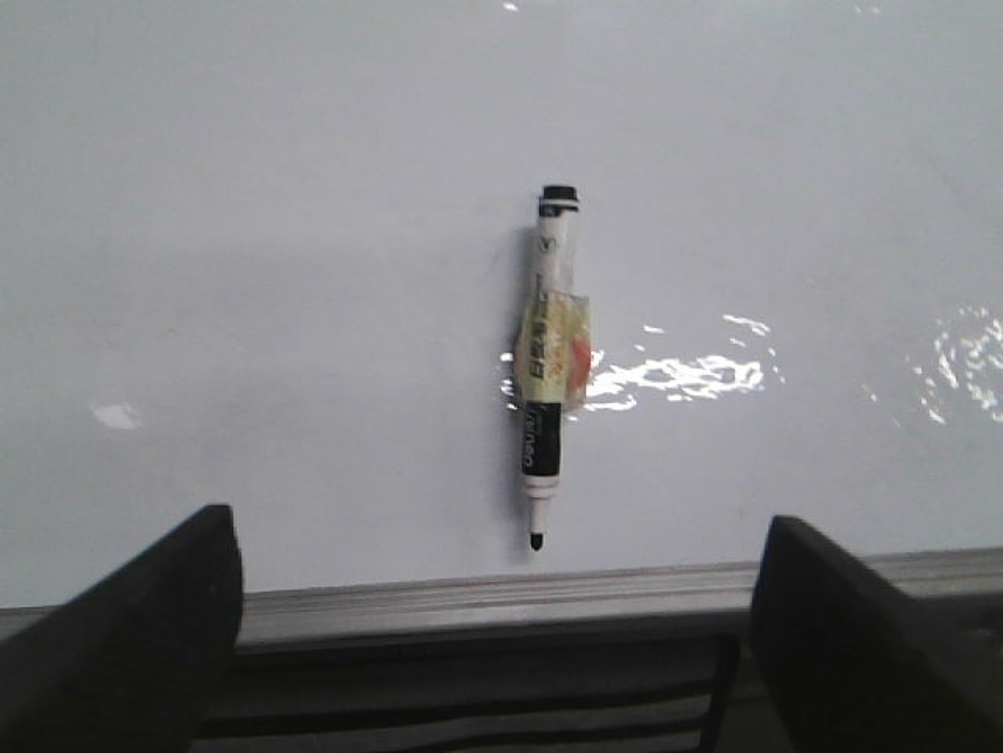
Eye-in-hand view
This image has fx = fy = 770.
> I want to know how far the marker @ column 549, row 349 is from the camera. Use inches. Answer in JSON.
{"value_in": 11.0}
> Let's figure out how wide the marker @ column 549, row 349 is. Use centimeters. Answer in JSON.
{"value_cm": 1.5}
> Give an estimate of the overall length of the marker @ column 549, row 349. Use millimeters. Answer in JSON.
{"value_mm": 135}
